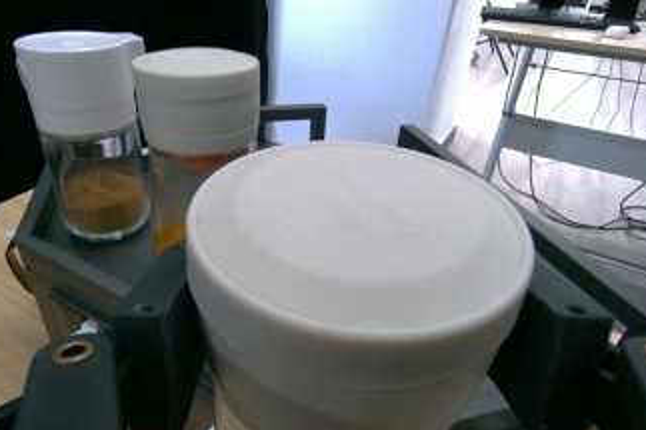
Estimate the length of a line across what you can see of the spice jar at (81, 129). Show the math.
Real span ~ 13.0 cm
Edges: (78, 33), (86, 239)
Apparent span = sqrt((86 - 78)**2 + (239 - 33)**2) = 206 px
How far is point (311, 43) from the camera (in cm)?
170.7
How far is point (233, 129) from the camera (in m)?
0.193
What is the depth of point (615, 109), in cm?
253.6
